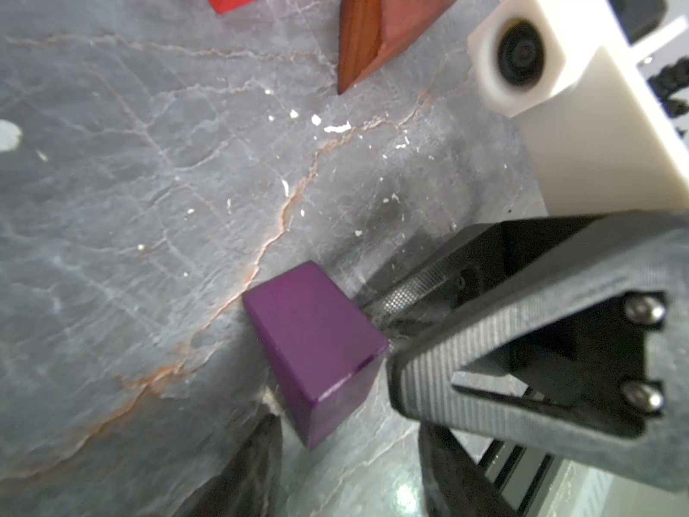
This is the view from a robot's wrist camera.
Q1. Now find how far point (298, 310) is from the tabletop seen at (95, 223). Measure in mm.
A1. 58

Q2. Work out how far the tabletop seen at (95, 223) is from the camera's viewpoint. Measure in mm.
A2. 77

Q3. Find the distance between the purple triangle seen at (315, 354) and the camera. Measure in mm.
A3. 83

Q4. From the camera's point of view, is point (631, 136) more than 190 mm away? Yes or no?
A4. No.

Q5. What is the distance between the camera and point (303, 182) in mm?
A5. 111

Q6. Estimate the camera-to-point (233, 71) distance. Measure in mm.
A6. 100

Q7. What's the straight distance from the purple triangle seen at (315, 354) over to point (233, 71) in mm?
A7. 91

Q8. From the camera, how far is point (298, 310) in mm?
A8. 92

